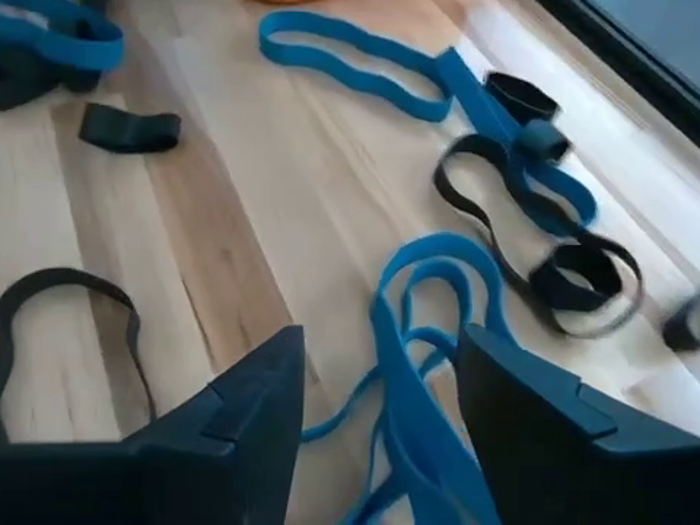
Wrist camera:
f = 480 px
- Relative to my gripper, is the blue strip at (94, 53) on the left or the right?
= left
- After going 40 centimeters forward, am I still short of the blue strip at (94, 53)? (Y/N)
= N
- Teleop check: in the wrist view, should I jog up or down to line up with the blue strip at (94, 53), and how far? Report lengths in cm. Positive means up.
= 7.4
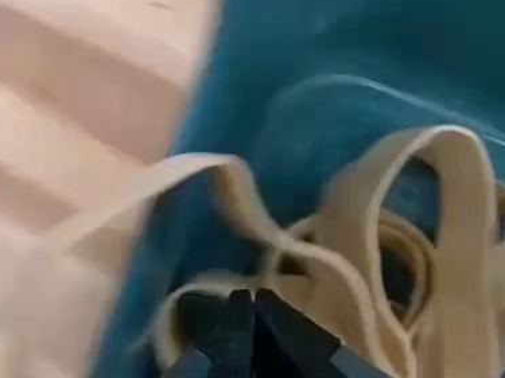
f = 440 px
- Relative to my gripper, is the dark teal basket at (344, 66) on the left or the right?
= right
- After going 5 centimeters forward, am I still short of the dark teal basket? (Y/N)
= Y
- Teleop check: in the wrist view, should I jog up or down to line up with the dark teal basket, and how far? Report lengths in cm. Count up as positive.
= 5.7
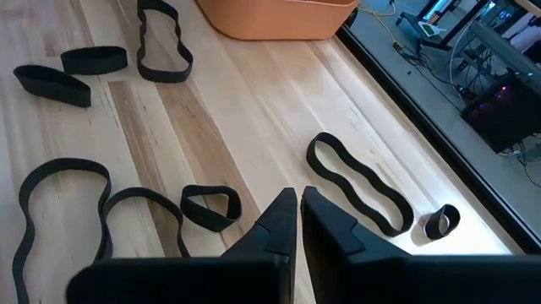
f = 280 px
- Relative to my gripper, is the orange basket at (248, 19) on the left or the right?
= left
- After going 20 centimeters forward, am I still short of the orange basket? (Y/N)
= Y
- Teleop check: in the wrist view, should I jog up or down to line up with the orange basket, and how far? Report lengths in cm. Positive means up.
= 9.3
